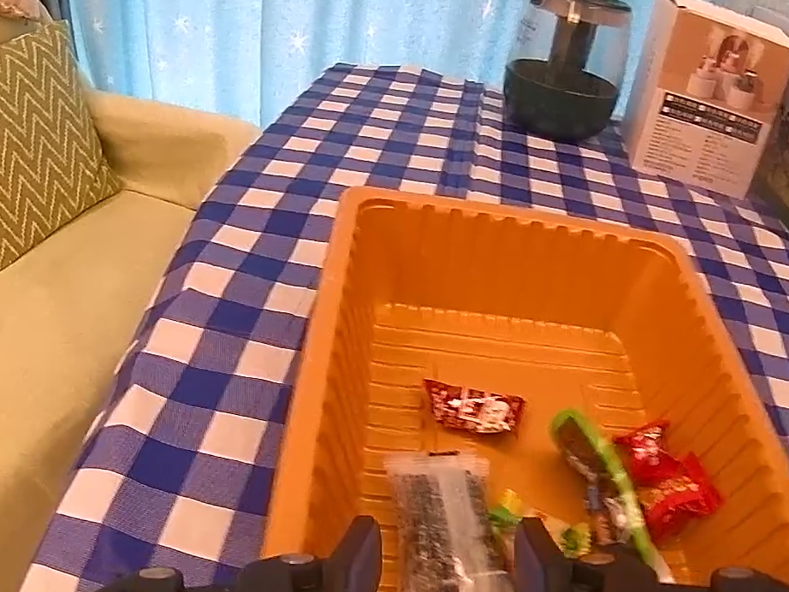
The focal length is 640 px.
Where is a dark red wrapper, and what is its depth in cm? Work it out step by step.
Pixel: (475, 409)
Edge pixels: (428, 403), (519, 420)
Size in the image = sqrt((519 - 428)^2 + (420 - 403)^2) = 93 px
Actual size ≈ 4.6 cm
Distance = focal length * actual size / size in the image = 640 * 4.6 / 93 = 31.7 cm
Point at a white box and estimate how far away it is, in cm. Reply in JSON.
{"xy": [706, 91], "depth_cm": 55.7}
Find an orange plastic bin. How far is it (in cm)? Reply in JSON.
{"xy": [330, 365], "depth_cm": 26.0}
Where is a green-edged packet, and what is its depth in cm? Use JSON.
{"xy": [597, 467], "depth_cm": 28.6}
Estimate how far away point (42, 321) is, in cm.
79.5
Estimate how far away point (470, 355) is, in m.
0.372
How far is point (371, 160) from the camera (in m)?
0.532
